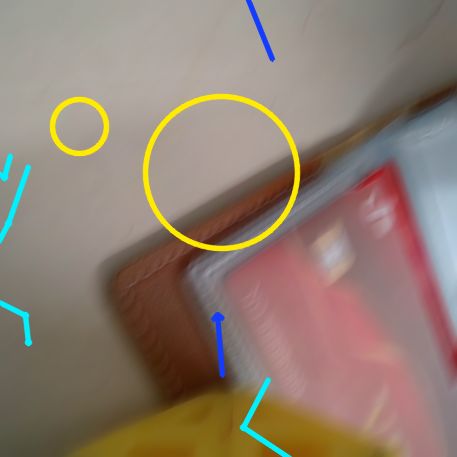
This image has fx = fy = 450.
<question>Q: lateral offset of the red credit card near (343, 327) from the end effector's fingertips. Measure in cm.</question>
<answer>right: 2.5</answer>
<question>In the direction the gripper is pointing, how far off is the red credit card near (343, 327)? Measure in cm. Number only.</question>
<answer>1.0</answer>
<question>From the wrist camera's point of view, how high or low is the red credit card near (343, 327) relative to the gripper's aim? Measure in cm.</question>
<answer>up: 1.4</answer>
